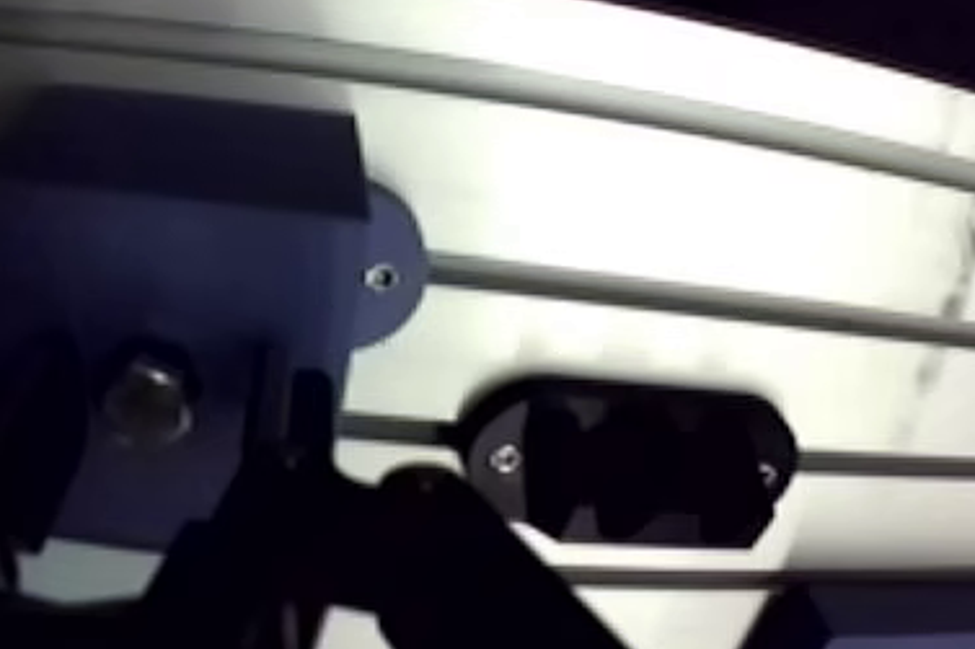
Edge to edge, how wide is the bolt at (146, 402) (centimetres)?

I'd put it at 1.6 centimetres.

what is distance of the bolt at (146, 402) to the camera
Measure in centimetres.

About 17.8 centimetres.

